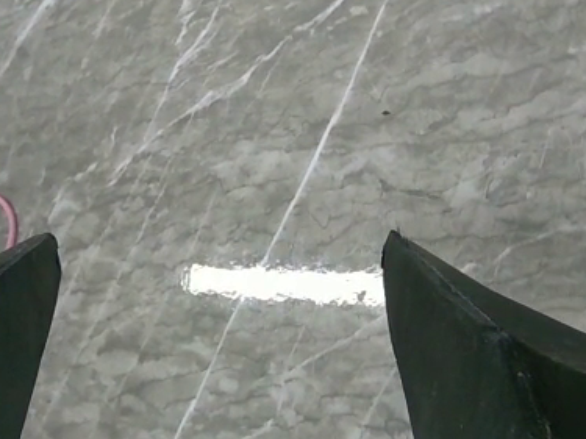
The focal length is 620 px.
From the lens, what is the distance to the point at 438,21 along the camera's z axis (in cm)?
27.8

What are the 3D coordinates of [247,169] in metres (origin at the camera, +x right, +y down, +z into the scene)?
(-0.023, -0.025, 0.303)

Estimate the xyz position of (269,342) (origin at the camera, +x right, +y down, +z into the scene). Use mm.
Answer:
(-11, 54, 277)

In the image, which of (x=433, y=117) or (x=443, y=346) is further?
(x=433, y=117)

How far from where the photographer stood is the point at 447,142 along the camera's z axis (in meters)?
0.263

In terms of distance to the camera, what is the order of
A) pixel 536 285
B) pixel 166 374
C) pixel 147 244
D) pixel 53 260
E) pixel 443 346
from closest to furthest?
1. pixel 443 346
2. pixel 53 260
3. pixel 536 285
4. pixel 166 374
5. pixel 147 244

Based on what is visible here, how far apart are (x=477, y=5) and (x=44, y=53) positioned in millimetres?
280

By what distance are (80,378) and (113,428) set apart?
1.35 inches

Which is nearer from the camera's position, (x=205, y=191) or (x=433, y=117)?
(x=433, y=117)

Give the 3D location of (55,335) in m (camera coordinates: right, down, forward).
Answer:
(-0.131, 0.064, 0.333)

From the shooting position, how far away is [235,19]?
1.083 ft

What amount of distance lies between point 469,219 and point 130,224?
0.175 meters

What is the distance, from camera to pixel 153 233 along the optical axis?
32.0cm

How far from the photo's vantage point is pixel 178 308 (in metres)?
0.302

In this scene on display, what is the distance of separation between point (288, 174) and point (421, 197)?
0.211ft

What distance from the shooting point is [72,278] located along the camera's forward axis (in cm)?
33.7

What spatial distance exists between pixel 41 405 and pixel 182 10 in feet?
0.771

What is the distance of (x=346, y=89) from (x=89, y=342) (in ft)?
0.609

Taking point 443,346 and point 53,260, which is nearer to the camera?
point 443,346

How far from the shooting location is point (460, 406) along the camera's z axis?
0.105m

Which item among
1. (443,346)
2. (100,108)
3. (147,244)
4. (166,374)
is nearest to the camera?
(443,346)

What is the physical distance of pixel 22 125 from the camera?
38.9 cm

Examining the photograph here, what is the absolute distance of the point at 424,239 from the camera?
258 millimetres
